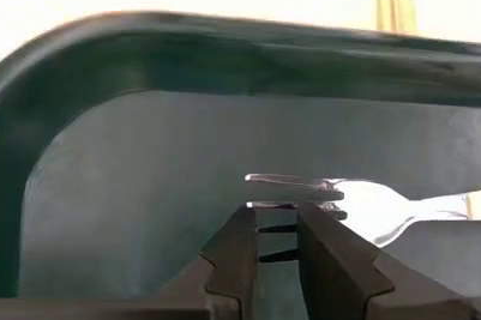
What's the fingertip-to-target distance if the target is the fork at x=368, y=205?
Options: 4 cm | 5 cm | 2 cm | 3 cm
5 cm
